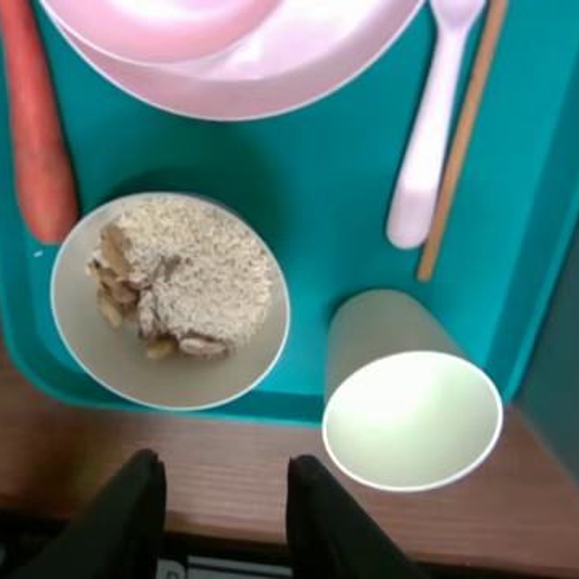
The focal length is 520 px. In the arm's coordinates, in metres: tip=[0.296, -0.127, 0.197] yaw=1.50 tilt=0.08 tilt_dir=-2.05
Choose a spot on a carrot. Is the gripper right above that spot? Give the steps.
Carrot: at (44, 179)
Where the gripper would land: (254, 200)
Offset right in the image ≈ -0.103 m
Offset up in the image ≈ 0.014 m
Image right, in the arm's axes = (cos(yaw), sin(yaw)) = (cos(1.50), sin(1.50)) = (0.071, 0.997)
Image up, in the arm's axes = (-sin(yaw), cos(yaw)) = (-0.997, 0.071)
Move = offset right × image right + offset up × image up = -0.103 × (0.071, 0.997) + 0.014 × (-0.997, 0.071) = (-0.021, -0.102) m
Target = tip + move = (0.296, -0.127) + (-0.021, -0.102) = (0.275, -0.229) m
Length of the move = √((-0.021)² + (-0.102)²) = 0.104 m
Lined up (within 0.02 m)? 0.104 ≥ 0.02, so no
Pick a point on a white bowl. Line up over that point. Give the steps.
White bowl: at (180, 383)
Where the gripper would land: (254, 200)
Offset right in the image ≈ -0.036 m
Offset up in the image ≈ -0.095 m
Image right, in the arm's axes = (cos(yaw), sin(yaw)) = (cos(1.50), sin(1.50)) = (0.071, 0.997)
Image up, in the arm's axes = (-sin(yaw), cos(yaw)) = (-0.997, 0.071)
Move = offset right × image right + offset up × image up = -0.036 × (0.071, 0.997) + (-0.095) × (-0.997, 0.071) = (0.092, -0.043) m
Target = tip + move = (0.296, -0.127) + (0.092, -0.043) = (0.388, -0.170) m
Length of the move = √(0.092² + (-0.043)²) = 0.102 m
Lined up already (within 0.02 m)? 0.102 ≥ 0.02, so no
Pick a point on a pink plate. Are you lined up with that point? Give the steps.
Pink plate: at (319, 41)
Where the gripper would land: (254, 200)
Offset right in the image ≈ 0.028 m
Offset up in the image ≈ 0.077 m
Image right, in the arm's axes = (cos(yaw), sin(yaw)) = (cos(1.50), sin(1.50)) = (0.071, 0.997)
Image up, in the arm's axes = (-sin(yaw), cos(yaw)) = (-0.997, 0.071)
Move = offset right × image right + offset up × image up = 0.028 × (0.071, 0.997) + 0.077 × (-0.997, 0.071) = (-0.075, 0.033) m
Target = tip + move = (0.296, -0.127) + (-0.075, 0.033) = (0.221, -0.094) m
Length of the move = √((-0.075)² + 0.033²) = 0.082 m
Lined up (within 0.02 m)? 0.082 ≥ 0.02, so no
